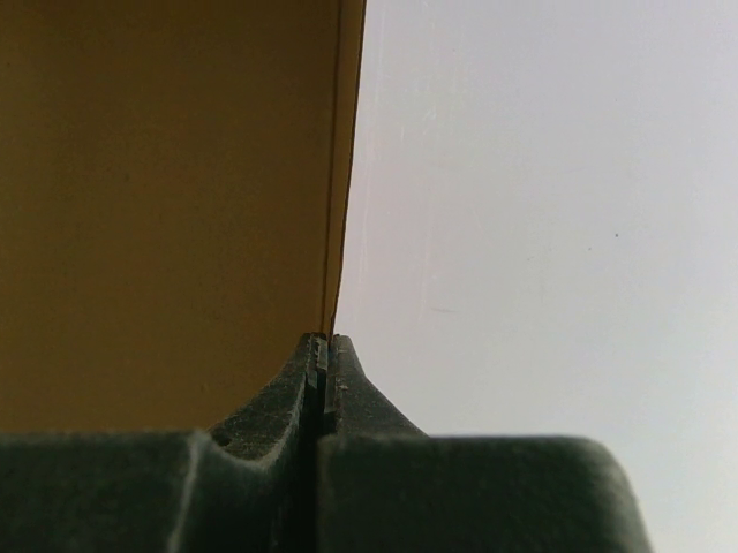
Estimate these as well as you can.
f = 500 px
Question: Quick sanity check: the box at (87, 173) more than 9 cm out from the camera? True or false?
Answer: true

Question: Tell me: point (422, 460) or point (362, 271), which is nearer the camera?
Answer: point (422, 460)

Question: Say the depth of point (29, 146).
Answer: around 20.0 cm

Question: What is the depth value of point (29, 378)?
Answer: around 20.1 cm

